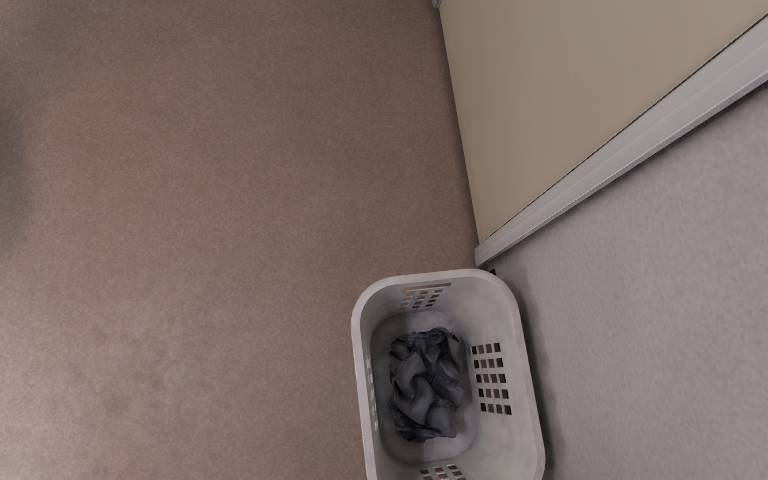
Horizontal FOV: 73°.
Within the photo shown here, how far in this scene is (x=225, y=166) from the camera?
54.46 inches

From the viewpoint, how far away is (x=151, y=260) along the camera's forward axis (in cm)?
130.2

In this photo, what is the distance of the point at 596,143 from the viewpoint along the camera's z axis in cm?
80.1

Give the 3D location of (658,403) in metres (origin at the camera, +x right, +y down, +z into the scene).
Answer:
(0.389, 0.232, 0.733)

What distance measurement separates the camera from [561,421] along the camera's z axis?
1042 mm

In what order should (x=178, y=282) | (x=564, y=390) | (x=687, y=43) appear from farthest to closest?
(x=178, y=282), (x=564, y=390), (x=687, y=43)

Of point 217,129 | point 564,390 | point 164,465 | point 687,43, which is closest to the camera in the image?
point 687,43

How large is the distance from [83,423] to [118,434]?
0.08 metres

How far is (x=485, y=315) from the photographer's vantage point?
47.50 inches

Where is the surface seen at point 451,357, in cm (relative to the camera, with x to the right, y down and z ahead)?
(16.8, 29.2, 128.5)

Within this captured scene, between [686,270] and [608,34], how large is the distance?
1.154 ft

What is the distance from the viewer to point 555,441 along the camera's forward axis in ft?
3.54

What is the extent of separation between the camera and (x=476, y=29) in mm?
1271

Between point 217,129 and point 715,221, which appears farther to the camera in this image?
point 217,129

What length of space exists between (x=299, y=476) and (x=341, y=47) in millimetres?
1160

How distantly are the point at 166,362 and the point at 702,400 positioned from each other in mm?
1106

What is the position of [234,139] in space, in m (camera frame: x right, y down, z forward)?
(-0.406, -0.273, 1.405)

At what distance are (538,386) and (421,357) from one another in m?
0.27

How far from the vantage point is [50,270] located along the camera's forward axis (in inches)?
49.94

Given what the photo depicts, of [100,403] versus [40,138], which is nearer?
[100,403]

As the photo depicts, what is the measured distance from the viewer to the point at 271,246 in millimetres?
1345

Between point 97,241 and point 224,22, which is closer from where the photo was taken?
point 97,241

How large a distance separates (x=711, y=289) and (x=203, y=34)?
1.40m
